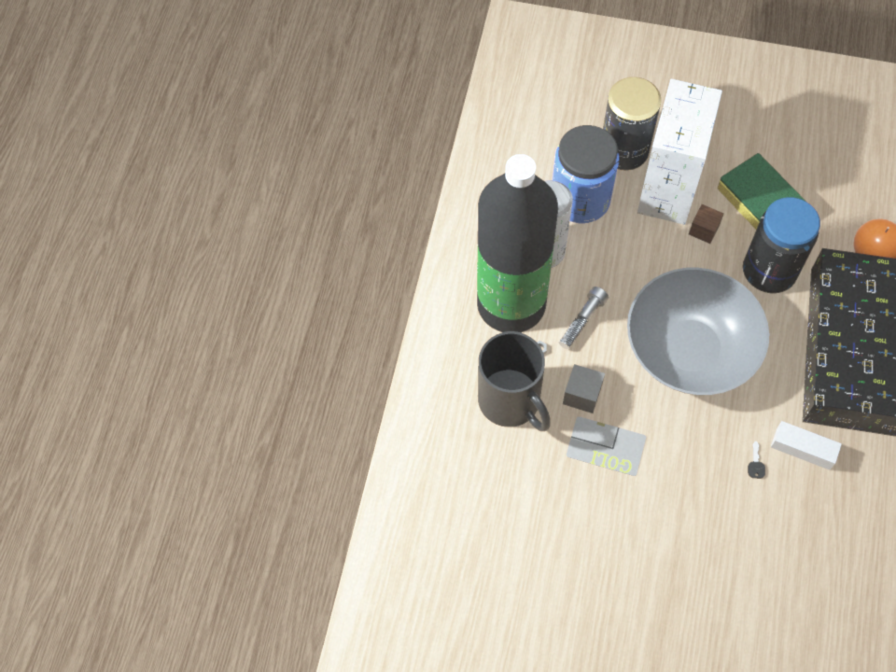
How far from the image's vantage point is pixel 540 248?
1367 millimetres

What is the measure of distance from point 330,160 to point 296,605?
936 mm

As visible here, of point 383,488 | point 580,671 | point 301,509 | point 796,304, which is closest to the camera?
point 580,671

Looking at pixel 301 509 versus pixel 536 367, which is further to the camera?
pixel 301 509

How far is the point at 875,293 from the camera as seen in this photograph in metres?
1.499

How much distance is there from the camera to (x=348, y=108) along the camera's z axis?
2.658m

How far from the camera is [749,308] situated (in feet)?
4.974

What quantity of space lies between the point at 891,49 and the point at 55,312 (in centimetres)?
185.3

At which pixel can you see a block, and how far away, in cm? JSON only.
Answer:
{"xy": [805, 445], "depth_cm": 145.3}

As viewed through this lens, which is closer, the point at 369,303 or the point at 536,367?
the point at 536,367

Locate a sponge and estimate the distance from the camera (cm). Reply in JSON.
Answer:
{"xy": [754, 188], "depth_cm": 159.9}

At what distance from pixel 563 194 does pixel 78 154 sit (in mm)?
1481

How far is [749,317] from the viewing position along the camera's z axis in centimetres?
151.6

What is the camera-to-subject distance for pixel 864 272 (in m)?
1.511

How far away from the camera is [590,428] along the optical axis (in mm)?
1490

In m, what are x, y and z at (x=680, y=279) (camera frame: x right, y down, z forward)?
(0.288, -0.070, 1.534)

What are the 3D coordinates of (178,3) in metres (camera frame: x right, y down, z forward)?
(-0.605, -0.747, 2.787)

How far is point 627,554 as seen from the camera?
1.425 metres

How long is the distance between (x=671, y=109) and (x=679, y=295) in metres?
0.228
